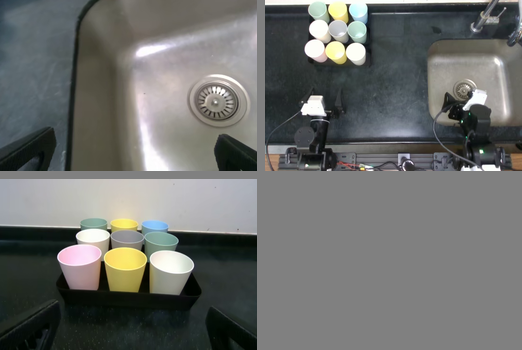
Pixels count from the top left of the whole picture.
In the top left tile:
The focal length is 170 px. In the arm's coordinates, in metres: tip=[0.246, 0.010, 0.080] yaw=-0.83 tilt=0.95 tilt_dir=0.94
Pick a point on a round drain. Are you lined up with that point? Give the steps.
Round drain: pixel (219, 100)
Where the gripper would land, going straight down: (171, 150)
Offset right in the image: about 0.110 m
Offset up in the image: about 0.105 m
Image right, in the arm's axes = (cos(yaw), sin(yaw)) = (cos(-0.83), sin(-0.83)) = (0.675, -0.738)
Image up, in the arm's axes = (-sin(yaw), cos(yaw)) = (0.738, 0.675)
Move = offset right * image right + offset up * image up = 0.110 * (0.675, -0.738) + 0.105 * (0.738, 0.675) = (0.152, -0.010) m
Target = tip + move = (0.246, 0.010) + (0.152, -0.010) = (0.398, 0.000) m
Length of the move = sqrt(0.152^2 + (-0.010)^2) = 0.152 m
Lined up (within 0.02 m)? 0.152 >= 0.02, so no
